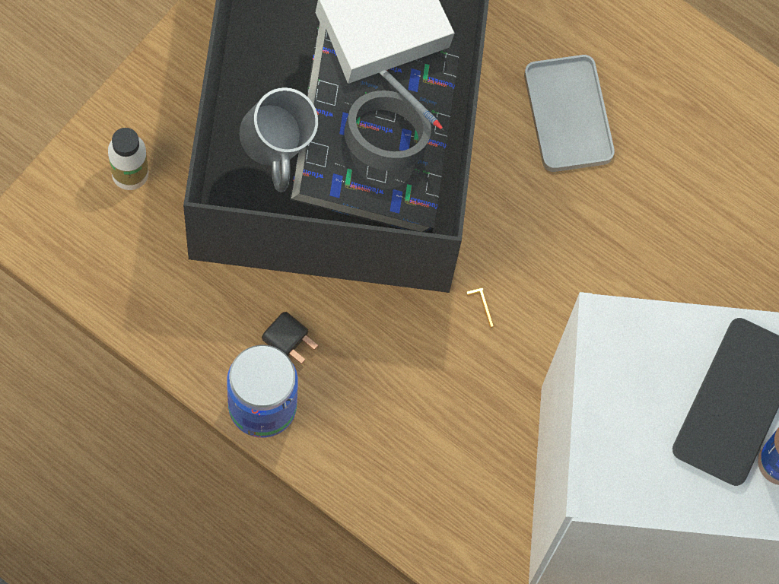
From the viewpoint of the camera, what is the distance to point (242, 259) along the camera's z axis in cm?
255.6

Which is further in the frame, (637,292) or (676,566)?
(637,292)

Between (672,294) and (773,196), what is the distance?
17.4cm

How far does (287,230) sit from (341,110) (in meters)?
0.162

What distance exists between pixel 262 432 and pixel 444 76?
0.457 meters

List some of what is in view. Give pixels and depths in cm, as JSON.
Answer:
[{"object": "jar", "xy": [262, 391], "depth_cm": 240.9}, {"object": "bottle", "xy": [128, 159], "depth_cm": 252.7}]

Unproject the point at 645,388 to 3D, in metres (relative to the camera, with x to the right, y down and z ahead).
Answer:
(0.250, 0.095, 2.211)

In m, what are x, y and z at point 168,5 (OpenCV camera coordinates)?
(-0.330, -0.428, 3.380)

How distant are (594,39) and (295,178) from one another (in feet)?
1.412

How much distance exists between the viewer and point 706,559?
7.434ft

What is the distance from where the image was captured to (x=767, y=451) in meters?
2.148

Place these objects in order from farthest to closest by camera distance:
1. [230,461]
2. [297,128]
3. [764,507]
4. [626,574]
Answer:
[230,461], [297,128], [626,574], [764,507]

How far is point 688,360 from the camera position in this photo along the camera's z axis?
2.223 metres

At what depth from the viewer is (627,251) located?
260.8 cm

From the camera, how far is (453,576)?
8.111 feet

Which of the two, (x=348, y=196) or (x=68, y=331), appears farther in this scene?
(x=68, y=331)

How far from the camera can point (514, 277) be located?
2.590 meters

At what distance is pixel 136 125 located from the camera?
2627 mm
